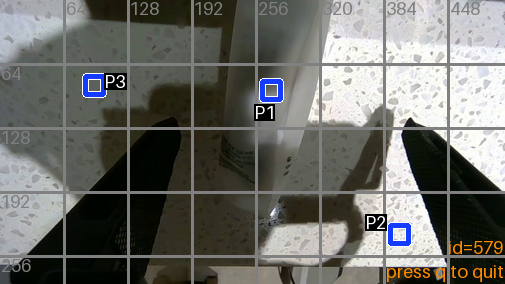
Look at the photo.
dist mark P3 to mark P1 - 0.083 m
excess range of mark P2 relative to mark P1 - 0.072 m
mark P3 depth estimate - 0.132 m
